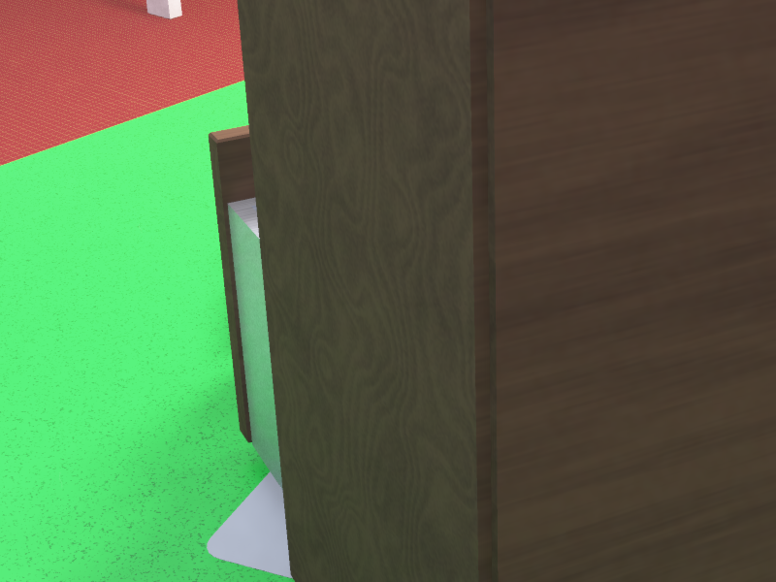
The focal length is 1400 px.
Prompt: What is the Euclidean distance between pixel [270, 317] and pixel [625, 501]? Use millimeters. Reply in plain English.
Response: It's about 178 millimetres.

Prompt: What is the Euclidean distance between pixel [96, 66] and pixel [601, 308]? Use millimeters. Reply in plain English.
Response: It's about 3109 millimetres.

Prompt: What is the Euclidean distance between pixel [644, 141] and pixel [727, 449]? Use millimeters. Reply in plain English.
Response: It's about 106 millimetres.

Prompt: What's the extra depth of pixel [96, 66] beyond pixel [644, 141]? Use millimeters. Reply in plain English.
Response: About 2986 millimetres further away.

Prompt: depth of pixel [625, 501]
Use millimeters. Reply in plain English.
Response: It's 394 millimetres away.

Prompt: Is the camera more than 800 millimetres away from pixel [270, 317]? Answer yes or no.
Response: no

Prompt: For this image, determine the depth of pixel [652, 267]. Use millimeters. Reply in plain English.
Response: 362 millimetres or so.

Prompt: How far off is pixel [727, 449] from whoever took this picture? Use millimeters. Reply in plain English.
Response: It's roughly 402 millimetres from the lens.

